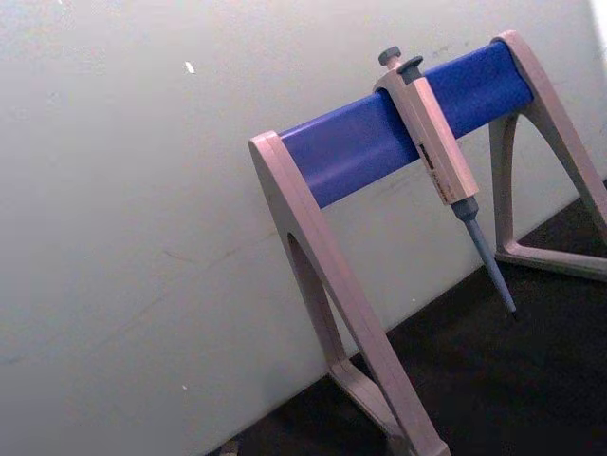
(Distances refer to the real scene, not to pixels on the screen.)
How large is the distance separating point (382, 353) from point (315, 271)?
8.2 centimetres

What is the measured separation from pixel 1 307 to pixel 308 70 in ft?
1.252

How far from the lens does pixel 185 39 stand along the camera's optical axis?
1.185ft

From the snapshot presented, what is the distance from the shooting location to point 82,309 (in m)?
0.368

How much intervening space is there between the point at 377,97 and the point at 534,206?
35.6 cm

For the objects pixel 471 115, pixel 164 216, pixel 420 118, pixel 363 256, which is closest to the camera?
pixel 420 118

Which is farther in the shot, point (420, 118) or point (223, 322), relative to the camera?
point (223, 322)

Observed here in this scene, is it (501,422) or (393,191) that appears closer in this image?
(501,422)

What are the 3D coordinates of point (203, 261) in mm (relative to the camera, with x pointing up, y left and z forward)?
(-42, 108, 398)

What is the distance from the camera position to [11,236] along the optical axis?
1.111 ft

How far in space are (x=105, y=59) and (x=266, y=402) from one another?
1.308 ft

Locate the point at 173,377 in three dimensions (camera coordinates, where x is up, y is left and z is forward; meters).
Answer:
(-0.168, 0.143, 0.403)

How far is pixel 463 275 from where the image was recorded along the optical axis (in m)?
0.499

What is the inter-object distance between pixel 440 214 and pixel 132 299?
374 mm

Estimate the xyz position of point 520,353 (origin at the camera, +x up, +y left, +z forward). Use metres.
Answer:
(-0.121, -0.198, 0.340)

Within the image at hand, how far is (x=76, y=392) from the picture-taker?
1.234 feet

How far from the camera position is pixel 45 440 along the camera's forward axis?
0.372m

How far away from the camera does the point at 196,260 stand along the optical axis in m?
0.395

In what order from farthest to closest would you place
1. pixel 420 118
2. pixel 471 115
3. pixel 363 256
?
1. pixel 363 256
2. pixel 471 115
3. pixel 420 118

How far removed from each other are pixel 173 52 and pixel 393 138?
0.228 metres

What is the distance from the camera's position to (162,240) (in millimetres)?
382

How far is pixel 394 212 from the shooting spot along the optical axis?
1.505 feet
